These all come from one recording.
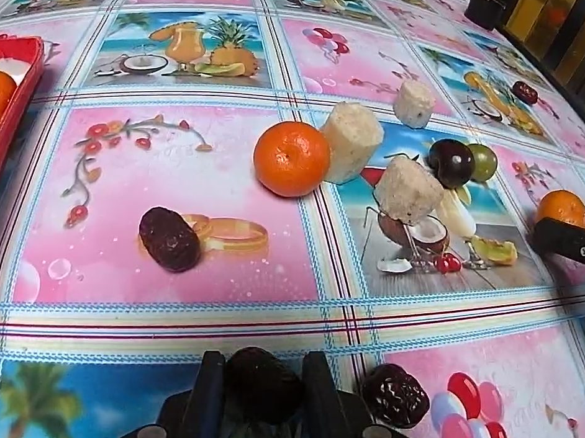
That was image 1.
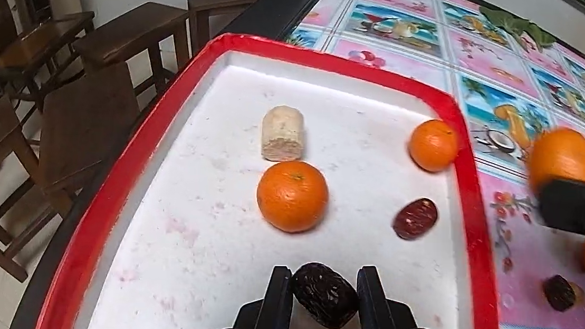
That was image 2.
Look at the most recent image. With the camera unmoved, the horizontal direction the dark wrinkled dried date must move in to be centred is left.
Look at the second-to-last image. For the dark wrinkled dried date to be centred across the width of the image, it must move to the right.
